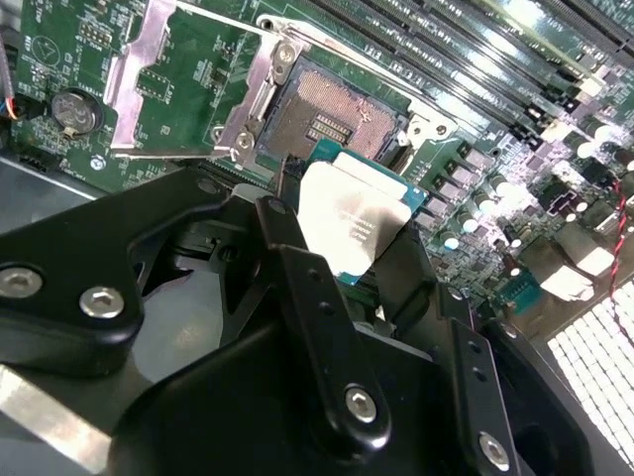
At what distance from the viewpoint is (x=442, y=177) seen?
0.674ft

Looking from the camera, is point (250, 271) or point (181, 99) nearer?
point (250, 271)

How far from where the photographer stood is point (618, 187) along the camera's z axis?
0.184m

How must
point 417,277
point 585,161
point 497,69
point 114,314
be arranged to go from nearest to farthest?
point 114,314 < point 417,277 < point 497,69 < point 585,161

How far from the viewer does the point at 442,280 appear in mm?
247

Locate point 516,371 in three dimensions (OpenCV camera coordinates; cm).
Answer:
(5.3, 3.6, 10.2)

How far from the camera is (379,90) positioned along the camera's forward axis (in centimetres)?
18.1

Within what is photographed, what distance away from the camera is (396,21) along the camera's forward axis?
16.3 cm

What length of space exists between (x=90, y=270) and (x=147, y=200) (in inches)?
1.05

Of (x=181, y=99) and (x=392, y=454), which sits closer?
(x=392, y=454)

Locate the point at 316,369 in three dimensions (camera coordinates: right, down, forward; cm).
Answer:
(0.0, 2.2, 6.5)

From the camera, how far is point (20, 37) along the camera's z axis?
0.175m

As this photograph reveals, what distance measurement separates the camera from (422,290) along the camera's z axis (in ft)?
0.411

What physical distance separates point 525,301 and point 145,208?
235 millimetres

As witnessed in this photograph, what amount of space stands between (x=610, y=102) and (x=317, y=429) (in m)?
0.206

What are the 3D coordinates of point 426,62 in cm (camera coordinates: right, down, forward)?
(4.9, -7.7, 17.3)

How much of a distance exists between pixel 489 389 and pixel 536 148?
136mm

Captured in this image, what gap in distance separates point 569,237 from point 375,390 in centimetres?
19.9

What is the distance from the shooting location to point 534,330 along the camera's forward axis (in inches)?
9.16

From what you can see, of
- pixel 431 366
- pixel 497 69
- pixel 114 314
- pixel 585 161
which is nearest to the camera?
pixel 114 314

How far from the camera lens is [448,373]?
0.084 meters

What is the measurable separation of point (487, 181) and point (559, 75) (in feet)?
0.189
